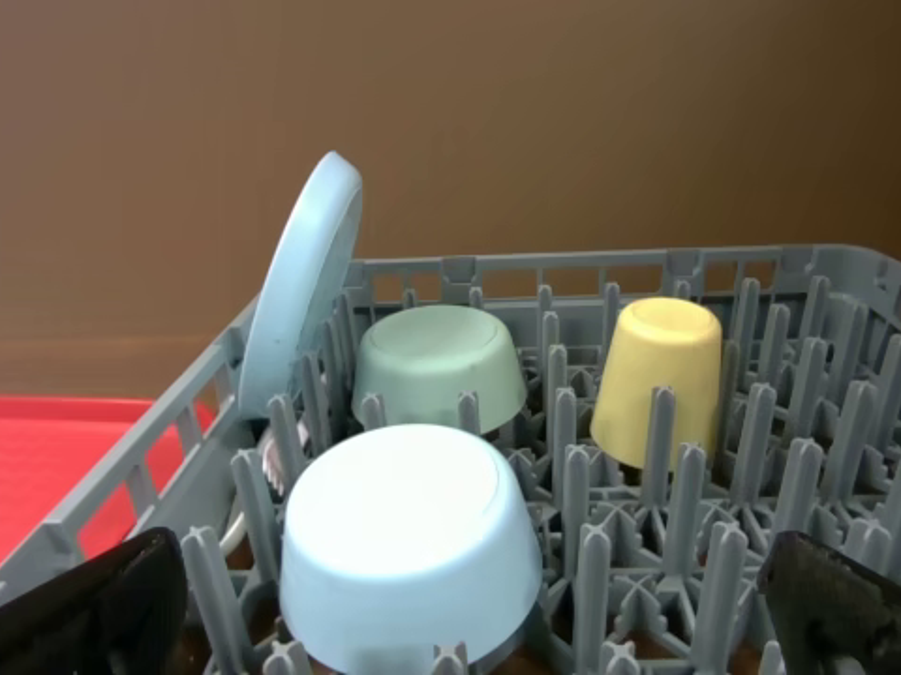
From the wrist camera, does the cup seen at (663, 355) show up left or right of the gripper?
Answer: Right.
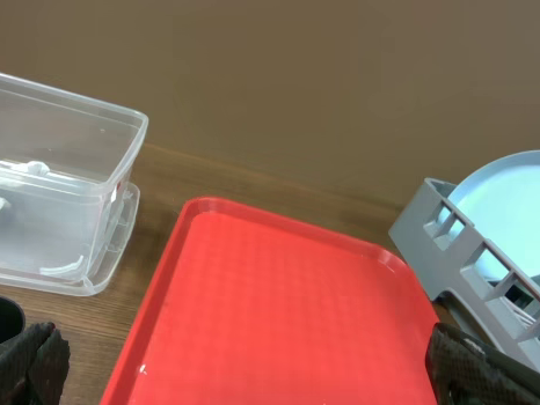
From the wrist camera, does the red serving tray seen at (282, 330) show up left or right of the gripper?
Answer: Right.
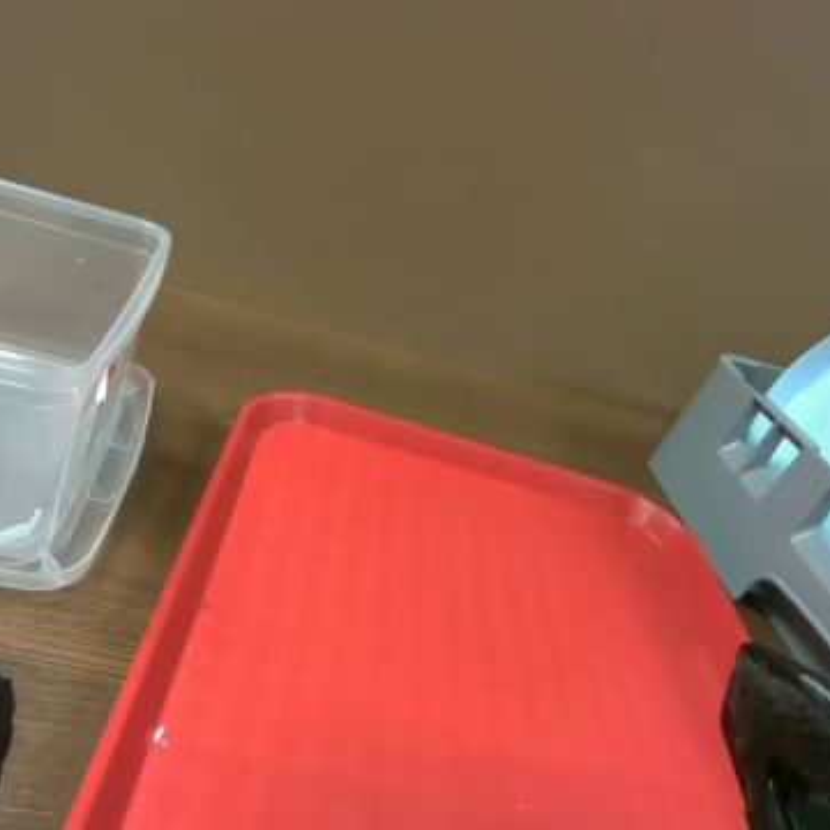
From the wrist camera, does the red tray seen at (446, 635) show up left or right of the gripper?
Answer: Right.
